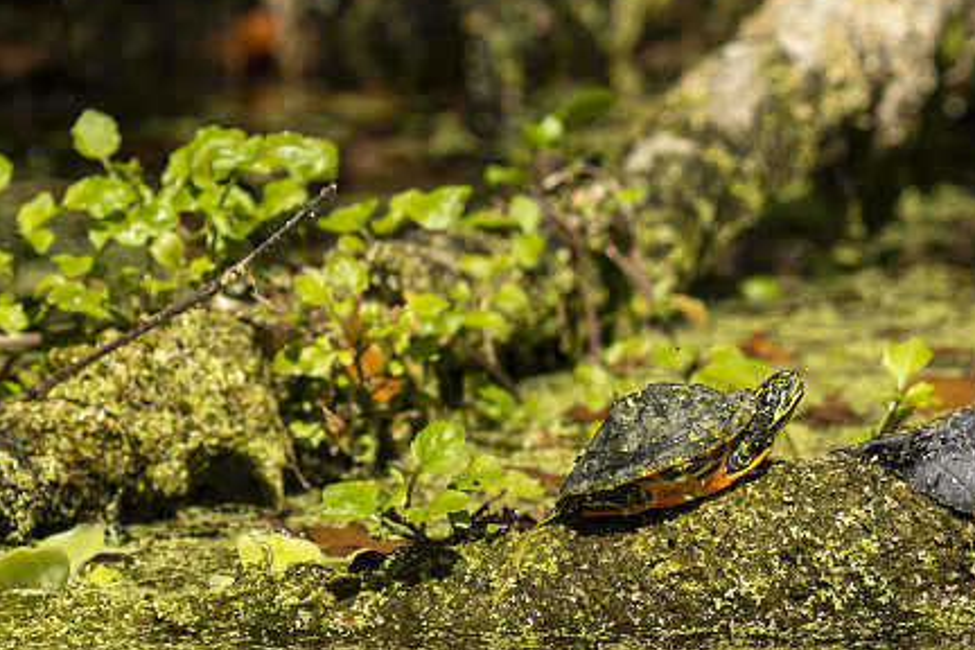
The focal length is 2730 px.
How far away from the viewer does the turtle at (675, 445) sit (m)? Leave out the unit. -> 1.29
How far away from the viewer does the green aquatic plant at (7, 567) sit (m)? Leave out the unit. -> 1.36
How far away from the viewer does the surface at (129, 423) sit (m)? Leave out the unit. -> 1.48
